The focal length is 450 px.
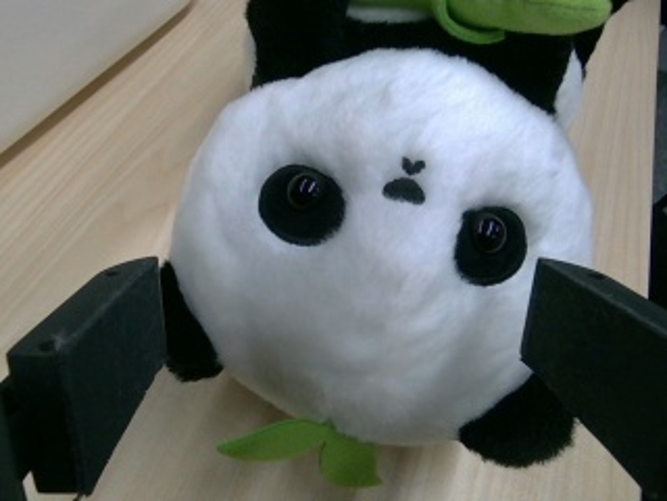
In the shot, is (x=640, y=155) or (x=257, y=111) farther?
(x=640, y=155)

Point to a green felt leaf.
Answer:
(305, 443)

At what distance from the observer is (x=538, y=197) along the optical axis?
12.1 cm

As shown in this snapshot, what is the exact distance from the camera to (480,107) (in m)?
0.12

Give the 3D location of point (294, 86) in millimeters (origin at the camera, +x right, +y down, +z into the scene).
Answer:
(-11, -46, 125)

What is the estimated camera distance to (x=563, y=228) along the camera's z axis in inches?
4.85

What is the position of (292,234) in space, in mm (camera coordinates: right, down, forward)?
(-11, -4, 119)

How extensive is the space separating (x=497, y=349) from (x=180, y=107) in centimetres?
22.1

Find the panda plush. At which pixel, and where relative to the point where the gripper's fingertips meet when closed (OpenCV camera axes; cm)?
[378, 251], offset (0.9, -0.7, -0.1)

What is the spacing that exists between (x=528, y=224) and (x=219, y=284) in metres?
0.09

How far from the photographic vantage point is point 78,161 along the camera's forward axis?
0.766ft

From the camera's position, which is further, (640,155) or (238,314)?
(640,155)

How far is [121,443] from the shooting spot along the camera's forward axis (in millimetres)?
168

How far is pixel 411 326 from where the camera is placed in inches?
4.53

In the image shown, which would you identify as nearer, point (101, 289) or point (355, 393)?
point (101, 289)

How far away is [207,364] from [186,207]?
47 mm

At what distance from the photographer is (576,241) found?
0.12m

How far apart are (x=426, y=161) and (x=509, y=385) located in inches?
2.47

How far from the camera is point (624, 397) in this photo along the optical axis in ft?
0.21
